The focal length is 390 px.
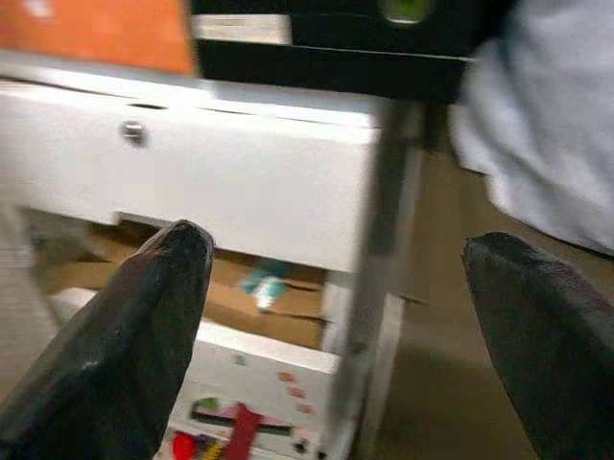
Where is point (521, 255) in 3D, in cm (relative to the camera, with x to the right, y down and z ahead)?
(4.4, 0.6, 7.9)

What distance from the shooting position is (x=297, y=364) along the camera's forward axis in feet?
1.474

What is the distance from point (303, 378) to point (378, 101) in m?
0.331

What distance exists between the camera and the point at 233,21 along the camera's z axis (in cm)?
27.3

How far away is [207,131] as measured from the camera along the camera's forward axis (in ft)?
1.039

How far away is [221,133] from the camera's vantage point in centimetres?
31.5

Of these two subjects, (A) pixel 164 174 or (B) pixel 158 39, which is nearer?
(B) pixel 158 39

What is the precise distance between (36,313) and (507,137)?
0.548m

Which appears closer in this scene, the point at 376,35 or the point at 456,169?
the point at 376,35

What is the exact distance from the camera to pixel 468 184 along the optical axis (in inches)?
14.13

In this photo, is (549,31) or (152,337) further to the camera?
(549,31)

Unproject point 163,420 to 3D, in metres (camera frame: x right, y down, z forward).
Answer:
(-0.027, 0.036, 0.073)

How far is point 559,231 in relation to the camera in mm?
269

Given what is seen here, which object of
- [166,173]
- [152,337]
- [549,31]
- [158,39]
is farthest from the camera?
[166,173]

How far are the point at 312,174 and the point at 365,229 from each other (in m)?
0.072

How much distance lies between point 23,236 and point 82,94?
0.201 meters

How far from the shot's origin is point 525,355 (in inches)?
2.91

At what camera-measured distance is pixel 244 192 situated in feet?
1.132

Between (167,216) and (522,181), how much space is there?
31.7cm

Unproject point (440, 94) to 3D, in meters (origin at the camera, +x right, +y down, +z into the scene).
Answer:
(0.094, -0.092, 0.270)

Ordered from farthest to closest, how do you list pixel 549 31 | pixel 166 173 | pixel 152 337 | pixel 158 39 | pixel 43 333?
pixel 43 333
pixel 166 173
pixel 158 39
pixel 549 31
pixel 152 337

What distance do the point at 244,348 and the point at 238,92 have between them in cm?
29.1

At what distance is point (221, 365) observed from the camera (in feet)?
1.617
